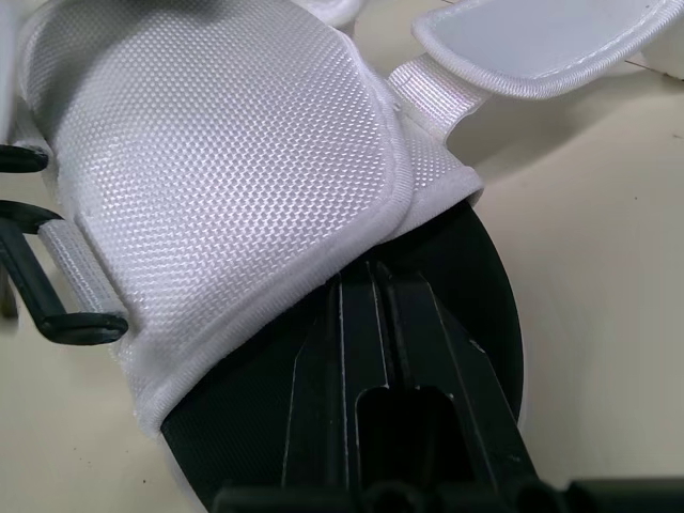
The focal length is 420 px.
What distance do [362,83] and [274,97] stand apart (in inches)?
0.86

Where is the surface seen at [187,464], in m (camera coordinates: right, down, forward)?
(-0.032, 0.042, 0.085)

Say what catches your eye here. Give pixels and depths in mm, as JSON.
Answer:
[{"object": "black insole", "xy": [486, 311], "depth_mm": 96}]

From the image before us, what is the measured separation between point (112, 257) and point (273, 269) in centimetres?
3.6

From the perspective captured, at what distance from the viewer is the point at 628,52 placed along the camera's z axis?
0.394 feet

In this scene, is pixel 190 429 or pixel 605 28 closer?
pixel 190 429

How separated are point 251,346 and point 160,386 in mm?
19

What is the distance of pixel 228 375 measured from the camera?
0.085m

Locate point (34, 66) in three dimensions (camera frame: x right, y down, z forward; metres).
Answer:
(-0.075, -0.047, 0.101)

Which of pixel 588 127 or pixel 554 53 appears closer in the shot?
pixel 554 53

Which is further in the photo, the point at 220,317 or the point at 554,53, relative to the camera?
the point at 554,53

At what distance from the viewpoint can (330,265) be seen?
0.081 meters

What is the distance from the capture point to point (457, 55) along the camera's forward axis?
0.108 metres

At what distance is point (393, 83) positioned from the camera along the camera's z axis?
11.1cm

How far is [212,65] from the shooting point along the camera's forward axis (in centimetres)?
9.7

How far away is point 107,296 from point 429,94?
0.298 ft

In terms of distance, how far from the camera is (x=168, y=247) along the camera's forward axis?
84 mm

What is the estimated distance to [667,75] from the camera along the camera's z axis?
17.2 cm
